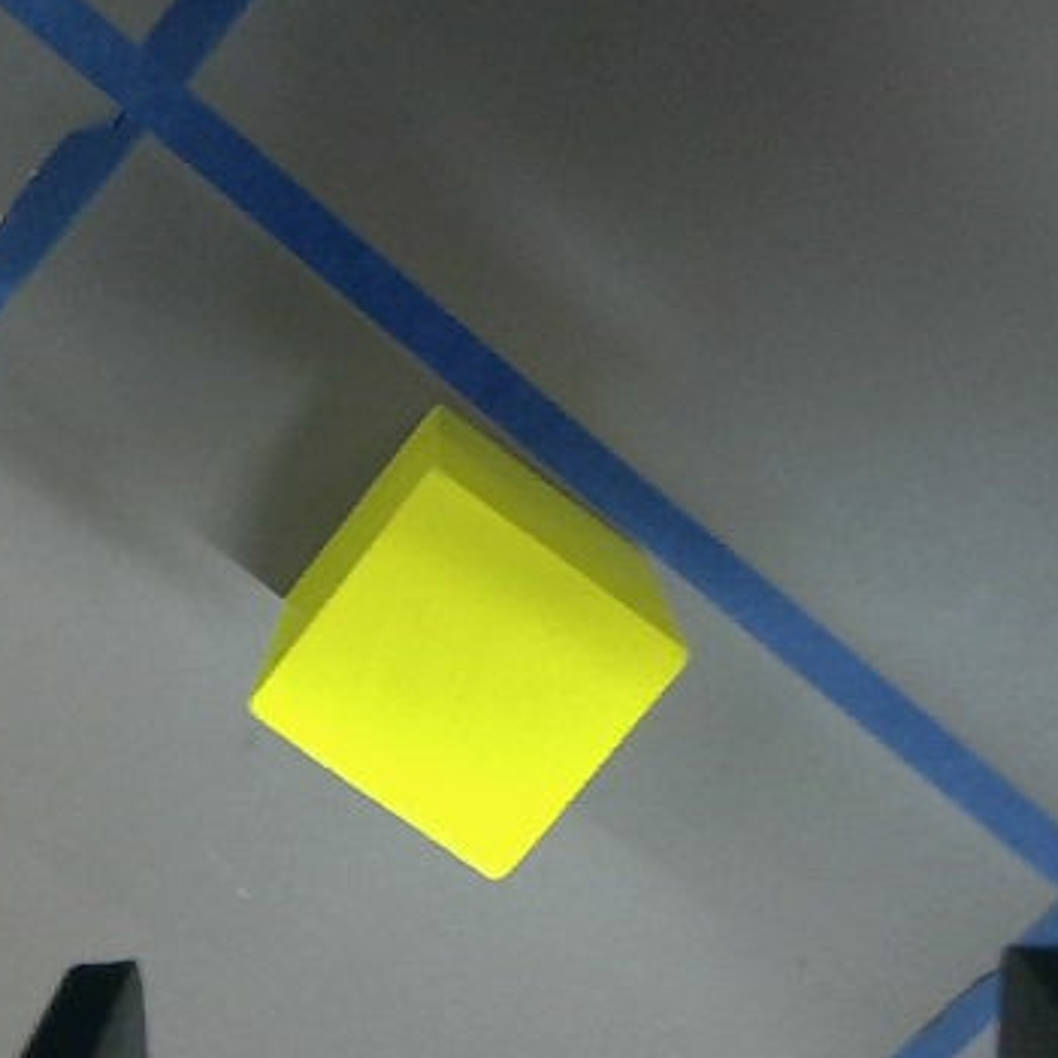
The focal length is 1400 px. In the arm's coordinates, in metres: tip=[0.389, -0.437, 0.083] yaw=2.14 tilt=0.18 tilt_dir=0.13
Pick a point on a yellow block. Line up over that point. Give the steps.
Yellow block: at (476, 642)
Where the gripper would land: (561, 805)
Error right in the image ~ -0.012 m
Error up in the image ~ 0.026 m
Image right, in the arm's axes = (cos(yaw), sin(yaw)) = (cos(2.14), sin(2.14)) = (-0.539, 0.842)
Image up, in the arm's axes = (-sin(yaw), cos(yaw)) = (-0.842, -0.539)
Move = error right * image right + error up * image up = -0.012 * (-0.539, 0.842) + 0.026 * (-0.842, -0.539) = (-0.015, -0.024) m
Goal = tip + move = (0.389, -0.437) + (-0.015, -0.024) = (0.374, -0.461) m
Length of the move = sqrt((-0.015)**2 + (-0.024)**2) = 0.028 m
Lined up to begin with (within 0.02 m)? 0.028 >= 0.02, so no
